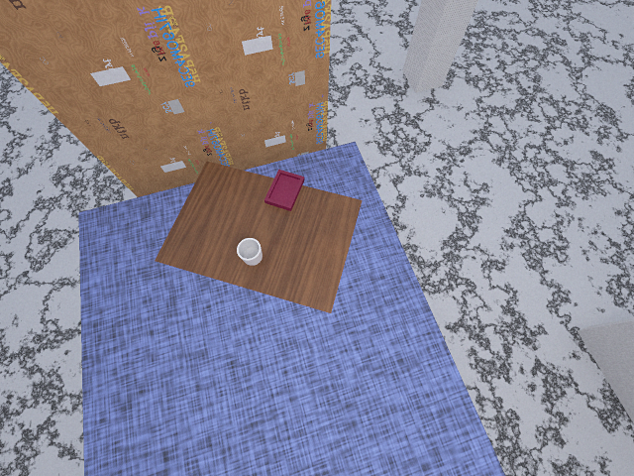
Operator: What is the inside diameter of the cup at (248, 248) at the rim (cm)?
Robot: 5 cm
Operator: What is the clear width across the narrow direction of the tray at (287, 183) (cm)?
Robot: 5 cm
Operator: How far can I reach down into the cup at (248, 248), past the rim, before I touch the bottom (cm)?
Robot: 4 cm
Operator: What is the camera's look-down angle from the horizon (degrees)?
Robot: 67°
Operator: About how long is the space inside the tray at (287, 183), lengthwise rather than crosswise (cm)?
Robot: 8 cm
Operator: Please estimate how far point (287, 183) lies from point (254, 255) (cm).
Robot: 21 cm
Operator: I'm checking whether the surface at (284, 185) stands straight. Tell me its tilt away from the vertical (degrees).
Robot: 90°
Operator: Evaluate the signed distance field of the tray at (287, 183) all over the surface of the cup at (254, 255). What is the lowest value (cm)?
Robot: 12 cm
